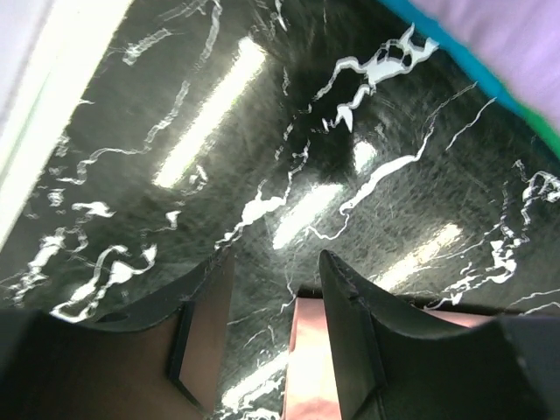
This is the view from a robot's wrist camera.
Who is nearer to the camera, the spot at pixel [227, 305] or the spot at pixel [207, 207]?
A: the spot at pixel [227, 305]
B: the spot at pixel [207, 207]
A: the spot at pixel [227, 305]

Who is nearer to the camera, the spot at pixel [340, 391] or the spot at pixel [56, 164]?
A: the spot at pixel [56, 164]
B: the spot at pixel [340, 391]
B: the spot at pixel [340, 391]

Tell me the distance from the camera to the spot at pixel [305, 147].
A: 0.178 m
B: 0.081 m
A: 0.178 m

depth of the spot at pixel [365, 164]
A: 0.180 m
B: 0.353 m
A: 0.180 m

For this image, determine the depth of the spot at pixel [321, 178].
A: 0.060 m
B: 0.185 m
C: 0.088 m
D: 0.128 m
B: 0.185 m

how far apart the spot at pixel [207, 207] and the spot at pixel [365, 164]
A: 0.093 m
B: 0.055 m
A: 0.093 m

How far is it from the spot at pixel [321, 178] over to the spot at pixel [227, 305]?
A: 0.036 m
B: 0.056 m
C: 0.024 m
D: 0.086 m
D: 0.086 m

